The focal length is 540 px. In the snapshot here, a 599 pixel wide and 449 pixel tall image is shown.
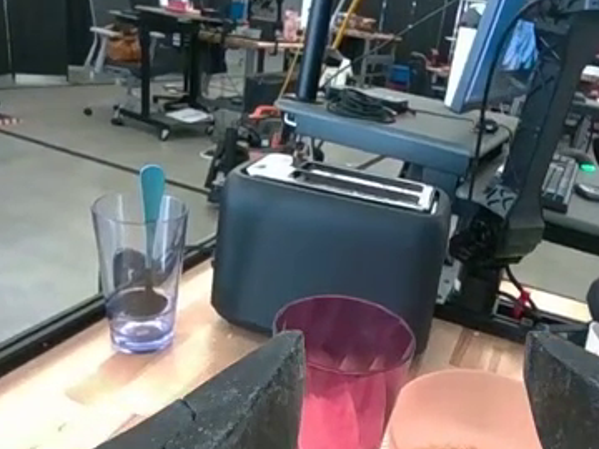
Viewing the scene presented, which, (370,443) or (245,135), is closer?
(370,443)

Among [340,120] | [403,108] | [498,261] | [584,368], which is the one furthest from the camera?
[403,108]

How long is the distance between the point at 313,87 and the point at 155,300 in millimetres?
775

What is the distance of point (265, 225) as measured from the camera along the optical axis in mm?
553

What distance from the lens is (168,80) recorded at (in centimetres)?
504.9

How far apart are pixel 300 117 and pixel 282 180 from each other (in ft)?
2.090

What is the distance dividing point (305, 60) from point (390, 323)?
93.2 cm

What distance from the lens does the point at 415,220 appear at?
1.675ft

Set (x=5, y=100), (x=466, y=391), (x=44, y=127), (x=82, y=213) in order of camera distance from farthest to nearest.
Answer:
1. (x=5, y=100)
2. (x=44, y=127)
3. (x=82, y=213)
4. (x=466, y=391)

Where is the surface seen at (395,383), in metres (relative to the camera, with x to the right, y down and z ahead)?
(0.058, 0.095, 0.314)

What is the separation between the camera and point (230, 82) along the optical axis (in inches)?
201.24

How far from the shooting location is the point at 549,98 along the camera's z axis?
21.36 inches

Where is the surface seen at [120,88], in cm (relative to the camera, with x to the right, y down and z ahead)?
(-171.8, -131.2, 560.4)

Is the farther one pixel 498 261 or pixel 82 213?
pixel 82 213

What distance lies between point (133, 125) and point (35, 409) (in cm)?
442.1

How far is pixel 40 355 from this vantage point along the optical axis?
0.539m

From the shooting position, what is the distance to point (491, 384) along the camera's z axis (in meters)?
0.458

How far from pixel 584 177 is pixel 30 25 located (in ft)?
16.536

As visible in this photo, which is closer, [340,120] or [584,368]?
[584,368]

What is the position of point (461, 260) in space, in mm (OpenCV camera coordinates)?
(205, 45, 661)

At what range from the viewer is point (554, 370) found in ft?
0.281

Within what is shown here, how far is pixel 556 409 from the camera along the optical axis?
0.085 m

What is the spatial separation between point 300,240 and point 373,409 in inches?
9.91
